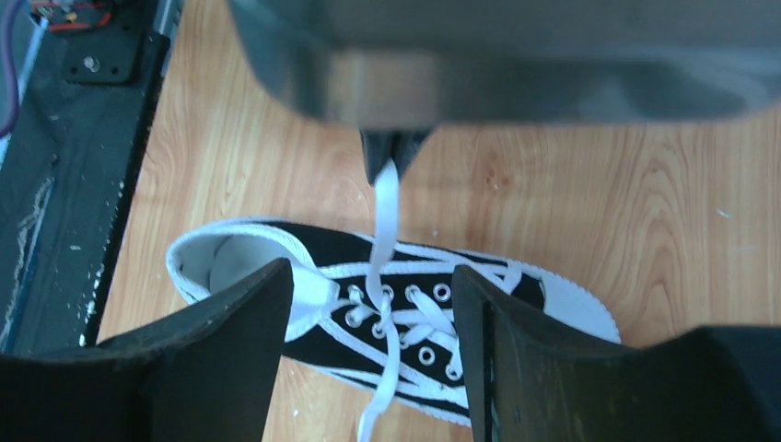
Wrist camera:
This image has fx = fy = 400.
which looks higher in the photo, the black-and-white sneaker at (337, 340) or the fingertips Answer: In the photo, the fingertips appear higher than the black-and-white sneaker at (337, 340).
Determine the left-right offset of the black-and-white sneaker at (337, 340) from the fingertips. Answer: Close to 0.018m to the left.
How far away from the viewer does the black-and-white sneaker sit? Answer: It's about 0.195m away.
